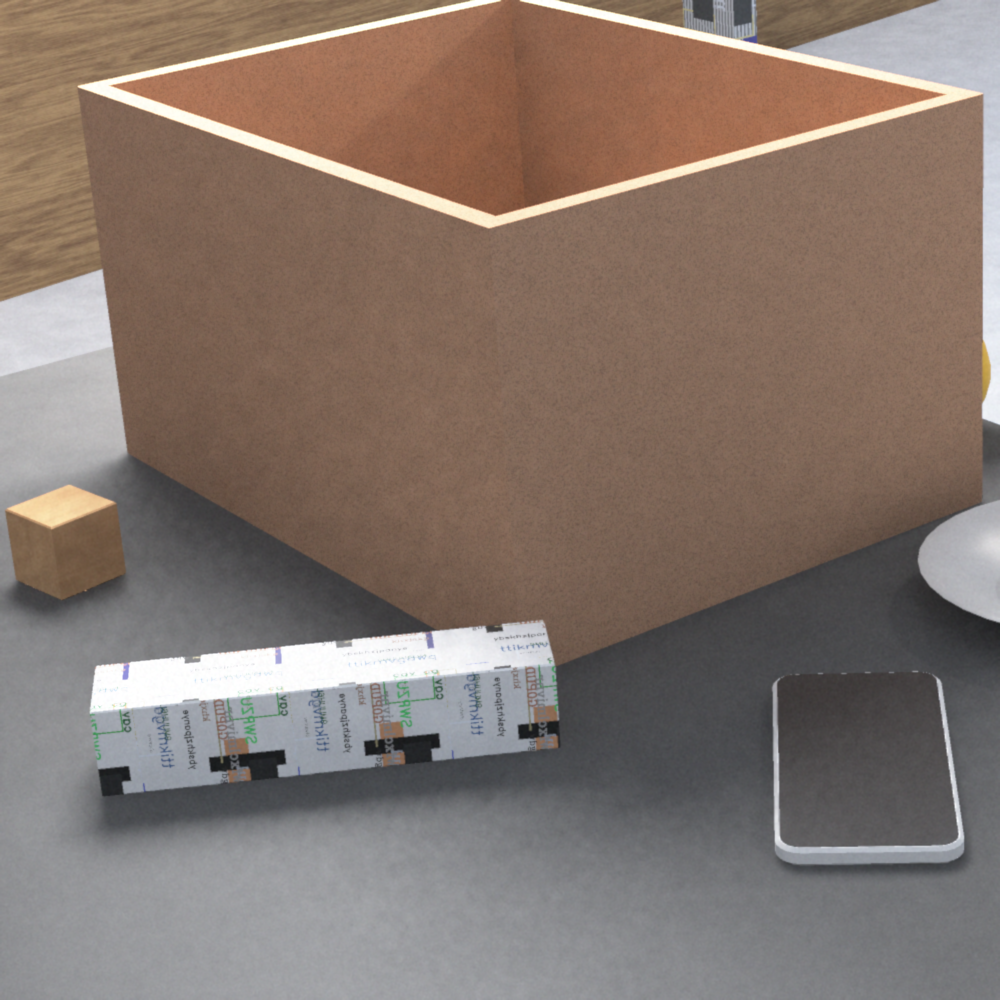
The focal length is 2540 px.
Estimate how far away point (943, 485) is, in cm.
132.4
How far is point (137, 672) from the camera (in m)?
1.132
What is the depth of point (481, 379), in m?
1.147
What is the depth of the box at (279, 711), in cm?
110.3
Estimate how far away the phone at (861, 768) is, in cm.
106.4
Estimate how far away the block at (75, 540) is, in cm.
133.9
